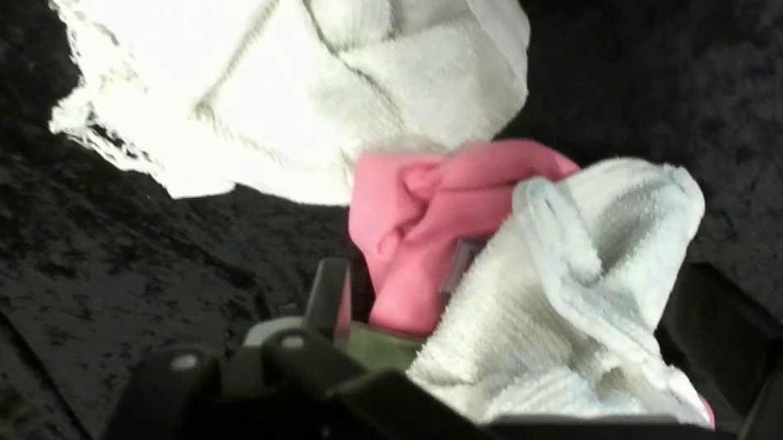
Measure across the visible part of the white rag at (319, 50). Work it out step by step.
Physical span ≈ 24.7 cm
Endpoints: (72, 50), (524, 50)
Span in the image = 524 - 72 = 452 px
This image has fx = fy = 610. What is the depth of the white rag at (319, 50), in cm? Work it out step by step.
Distance = focal length * physical span / span in the image = 610 * 24.7 / 452 = 33.3 cm
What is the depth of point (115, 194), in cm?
37.7
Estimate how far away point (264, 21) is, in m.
0.305
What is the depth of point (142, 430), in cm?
9.0
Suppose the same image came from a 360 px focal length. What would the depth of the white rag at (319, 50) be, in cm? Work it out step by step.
Distance = focal length * physical span / span in the image = 360 * 24.7 / 452 = 19.7 cm
